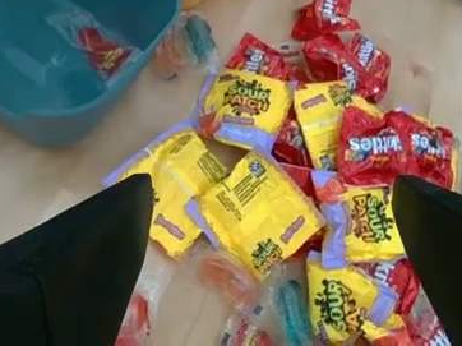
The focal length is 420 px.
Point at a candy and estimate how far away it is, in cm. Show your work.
Pixel: (255, 213)
Opposite edges: (225, 178), (290, 256)
Span in the image = √((290 - 225)² + (256 - 178)²) = 102 px
Real span ≈ 7.4 cm
Distance from the camera = focal length · real span / span in the image = 420 · 7.4 / 102 = 30.5 cm
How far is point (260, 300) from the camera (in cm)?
28.0
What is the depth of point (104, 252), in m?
0.078
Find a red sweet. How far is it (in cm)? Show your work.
Pixel: (323, 14)
Opposite edges: (297, 19), (350, 8)
Span in the image = √((350 - 297)² + (19 - 8)²) = 54 px
Real span ≈ 5.9 cm
Distance from the camera = focal length · real span / span in the image = 420 · 5.9 / 54 = 45.9 cm
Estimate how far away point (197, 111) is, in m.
0.346
